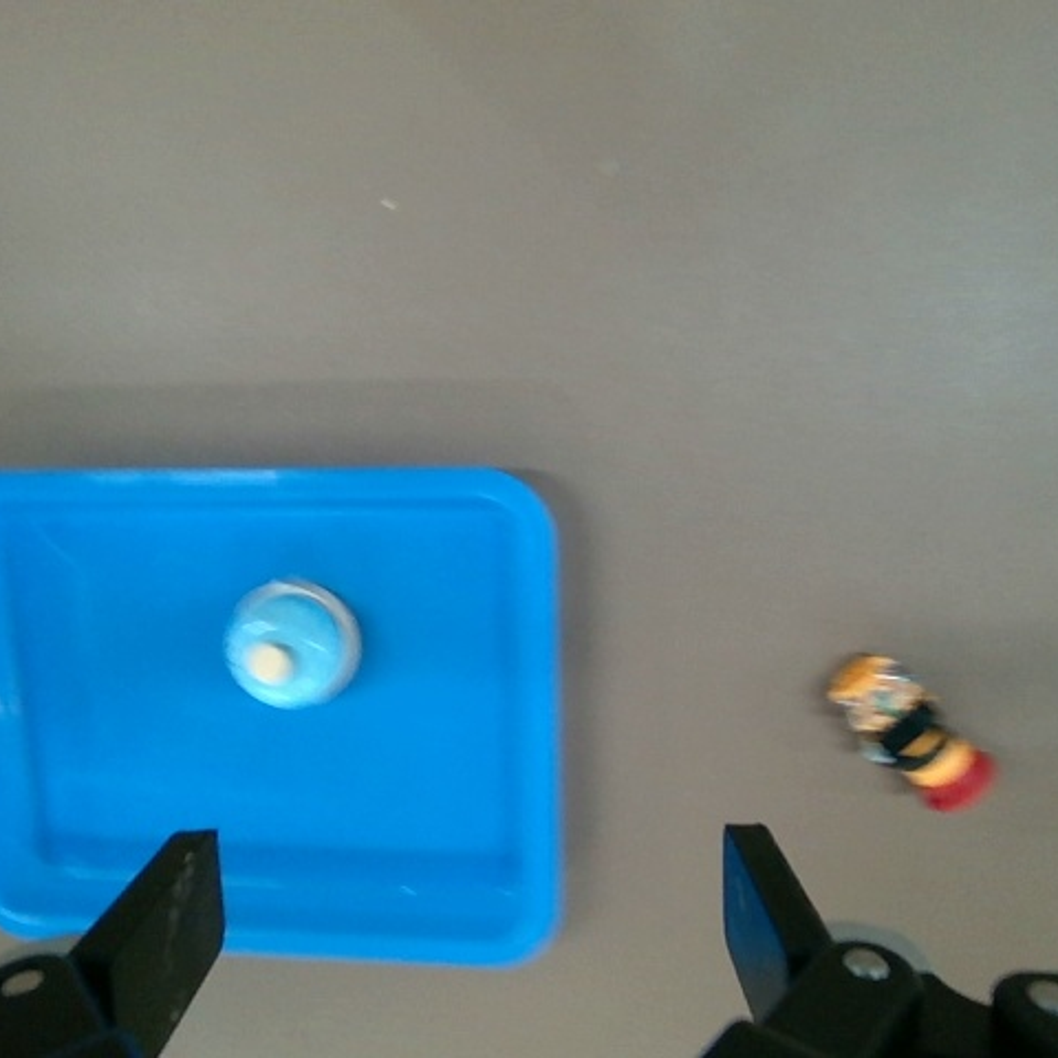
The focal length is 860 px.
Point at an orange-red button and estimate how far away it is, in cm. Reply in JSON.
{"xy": [909, 735], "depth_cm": 40.3}
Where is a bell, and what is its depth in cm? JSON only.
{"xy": [292, 646], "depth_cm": 41.9}
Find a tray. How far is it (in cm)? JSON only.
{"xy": [479, 728], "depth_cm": 45.5}
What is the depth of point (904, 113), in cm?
38.8
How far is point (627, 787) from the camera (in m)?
0.454
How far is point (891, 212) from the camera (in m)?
0.395
